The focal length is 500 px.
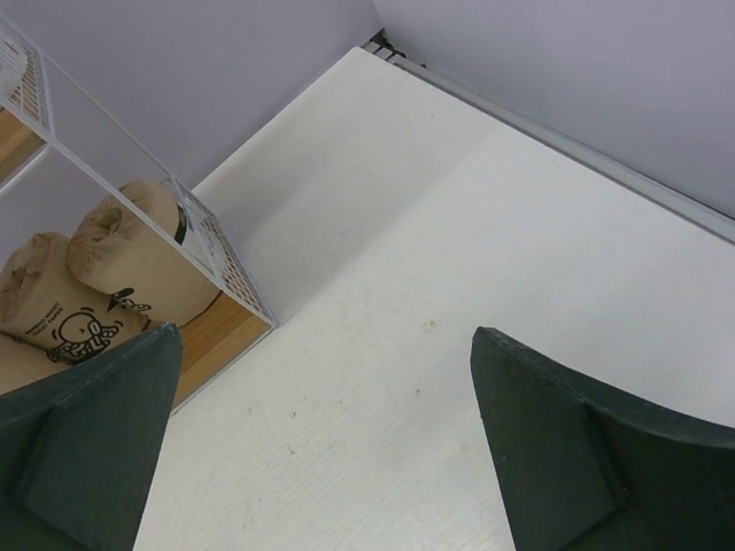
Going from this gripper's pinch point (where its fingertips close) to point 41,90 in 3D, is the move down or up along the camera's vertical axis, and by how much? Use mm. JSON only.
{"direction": "up", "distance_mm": 143}

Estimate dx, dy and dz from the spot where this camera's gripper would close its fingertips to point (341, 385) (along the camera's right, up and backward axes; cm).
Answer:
(-0.9, -7.0, -25.4)

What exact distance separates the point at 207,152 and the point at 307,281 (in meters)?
0.27

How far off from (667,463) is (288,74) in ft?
2.10

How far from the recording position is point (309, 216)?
515mm

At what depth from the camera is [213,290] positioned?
1.594 feet

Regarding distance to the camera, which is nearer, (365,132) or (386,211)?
(386,211)

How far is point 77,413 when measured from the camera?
85 millimetres

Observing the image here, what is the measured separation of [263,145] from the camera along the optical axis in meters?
0.61

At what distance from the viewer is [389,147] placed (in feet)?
1.70

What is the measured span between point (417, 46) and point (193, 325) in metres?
0.42

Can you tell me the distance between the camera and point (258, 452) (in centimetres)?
40.3

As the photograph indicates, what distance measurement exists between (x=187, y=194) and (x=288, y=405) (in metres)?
0.27

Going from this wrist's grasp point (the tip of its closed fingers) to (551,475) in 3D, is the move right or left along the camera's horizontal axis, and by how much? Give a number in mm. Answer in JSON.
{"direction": "right", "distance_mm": 48}

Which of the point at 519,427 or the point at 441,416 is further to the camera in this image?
the point at 441,416

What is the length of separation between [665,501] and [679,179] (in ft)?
1.36

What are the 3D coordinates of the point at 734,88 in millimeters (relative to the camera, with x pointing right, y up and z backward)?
(224, 114, -317)

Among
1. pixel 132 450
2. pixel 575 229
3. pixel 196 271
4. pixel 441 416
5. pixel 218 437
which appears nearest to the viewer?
pixel 132 450

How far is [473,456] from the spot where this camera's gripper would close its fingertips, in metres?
0.23

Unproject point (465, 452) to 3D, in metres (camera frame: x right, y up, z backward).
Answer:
(0.065, -0.119, -0.339)

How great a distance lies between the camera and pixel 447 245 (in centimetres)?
42.9

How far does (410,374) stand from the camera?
383mm

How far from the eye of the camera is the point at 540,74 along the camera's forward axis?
45.7 centimetres

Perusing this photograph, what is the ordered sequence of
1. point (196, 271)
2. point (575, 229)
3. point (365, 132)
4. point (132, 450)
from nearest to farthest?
1. point (132, 450)
2. point (575, 229)
3. point (196, 271)
4. point (365, 132)

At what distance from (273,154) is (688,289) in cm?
44.0

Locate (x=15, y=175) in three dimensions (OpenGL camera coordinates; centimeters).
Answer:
(-20.6, 5.9, -27.7)

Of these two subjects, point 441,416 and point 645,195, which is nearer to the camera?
point 441,416
